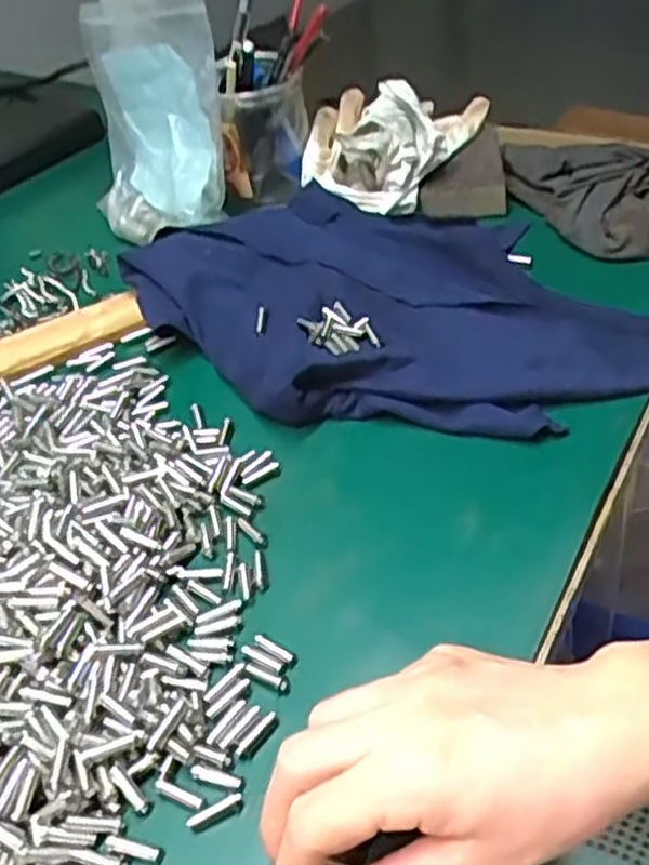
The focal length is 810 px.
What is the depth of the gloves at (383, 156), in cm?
64.0
